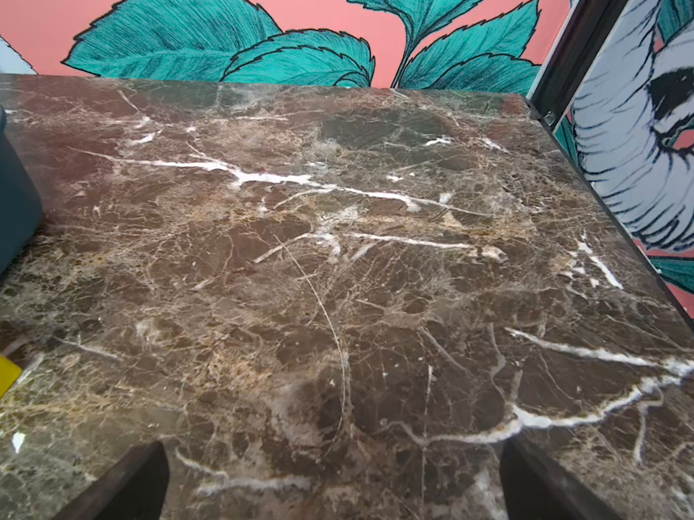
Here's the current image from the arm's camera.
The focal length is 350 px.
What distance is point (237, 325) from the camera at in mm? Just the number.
189
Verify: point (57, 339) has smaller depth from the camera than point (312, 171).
Yes.
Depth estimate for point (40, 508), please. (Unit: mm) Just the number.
130
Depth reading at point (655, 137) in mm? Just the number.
323
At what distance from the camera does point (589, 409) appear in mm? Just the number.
182
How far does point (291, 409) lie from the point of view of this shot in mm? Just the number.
165
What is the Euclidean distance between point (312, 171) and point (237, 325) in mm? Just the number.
138
